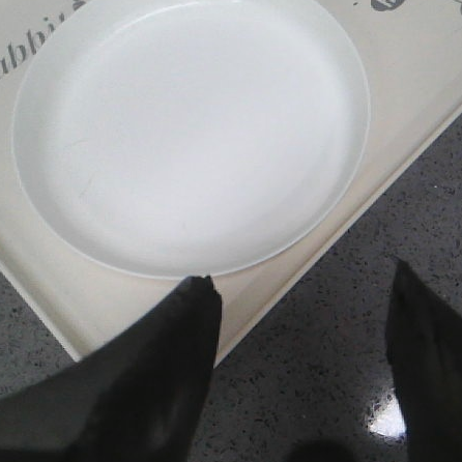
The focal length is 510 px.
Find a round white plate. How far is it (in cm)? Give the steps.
Position in the image: (192, 112)
Endpoints: (13, 124), (367, 124)
Apparent size = 367 - 13 = 354 px
Actual size ≈ 18.1 cm
Depth = focal length * actual size / apparent size = 510 * 18.1 / 354 = 26.1 cm
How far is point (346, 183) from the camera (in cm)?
24.9
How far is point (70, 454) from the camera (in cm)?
5.8
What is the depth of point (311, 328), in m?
0.242
